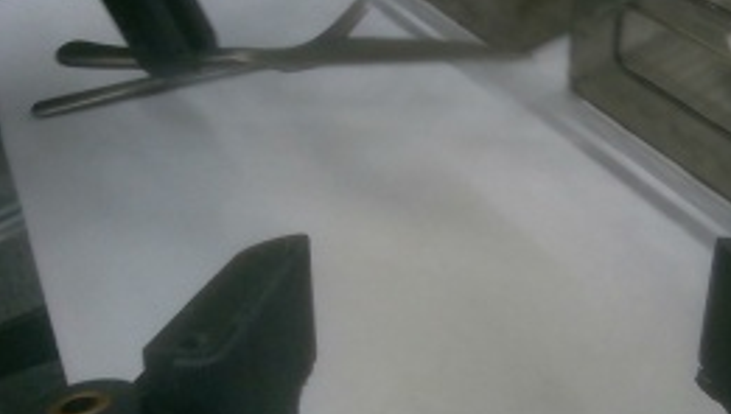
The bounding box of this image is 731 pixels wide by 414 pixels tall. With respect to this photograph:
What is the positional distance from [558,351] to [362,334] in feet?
0.234

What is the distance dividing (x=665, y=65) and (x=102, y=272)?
0.279 m

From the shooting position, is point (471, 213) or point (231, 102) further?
point (231, 102)

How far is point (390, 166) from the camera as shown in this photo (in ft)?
0.928

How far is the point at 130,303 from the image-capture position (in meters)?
0.257

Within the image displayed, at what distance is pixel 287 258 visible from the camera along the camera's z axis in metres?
0.090

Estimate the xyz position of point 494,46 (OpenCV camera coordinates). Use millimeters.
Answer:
(70, -87, 327)

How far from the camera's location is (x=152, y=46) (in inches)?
10.83

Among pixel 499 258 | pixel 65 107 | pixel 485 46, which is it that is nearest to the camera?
pixel 499 258

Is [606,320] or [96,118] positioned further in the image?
[96,118]

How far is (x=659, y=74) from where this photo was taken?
11.37 inches

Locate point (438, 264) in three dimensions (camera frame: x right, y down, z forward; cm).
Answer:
(2.9, 2.3, 24.0)

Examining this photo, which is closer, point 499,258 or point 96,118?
point 499,258

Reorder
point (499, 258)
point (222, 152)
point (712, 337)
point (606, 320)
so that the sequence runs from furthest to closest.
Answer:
point (222, 152)
point (499, 258)
point (606, 320)
point (712, 337)

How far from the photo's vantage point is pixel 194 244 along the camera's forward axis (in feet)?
0.895

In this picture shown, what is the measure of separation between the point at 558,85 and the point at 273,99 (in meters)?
0.149

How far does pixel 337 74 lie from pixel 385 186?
0.094 metres

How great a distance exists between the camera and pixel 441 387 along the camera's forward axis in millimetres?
204

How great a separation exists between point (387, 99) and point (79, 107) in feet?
0.560

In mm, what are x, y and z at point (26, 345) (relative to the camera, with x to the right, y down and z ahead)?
(-213, 89, 416)

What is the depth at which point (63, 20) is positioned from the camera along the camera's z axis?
0.429 meters

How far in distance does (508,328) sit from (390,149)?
11.2 centimetres

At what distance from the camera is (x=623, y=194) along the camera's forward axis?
0.245 metres
